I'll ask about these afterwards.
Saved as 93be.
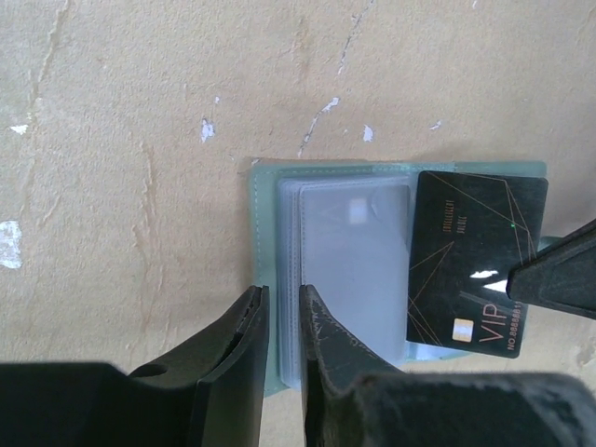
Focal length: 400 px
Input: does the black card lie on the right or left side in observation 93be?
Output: right
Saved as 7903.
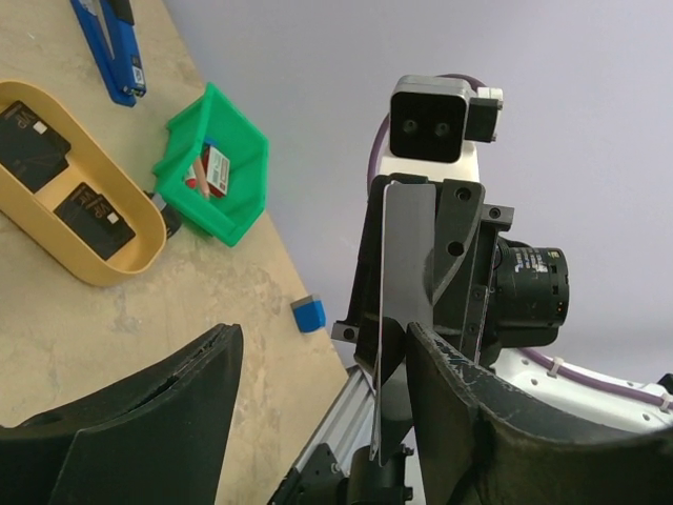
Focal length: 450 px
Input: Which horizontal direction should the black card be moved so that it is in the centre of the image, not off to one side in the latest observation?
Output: right
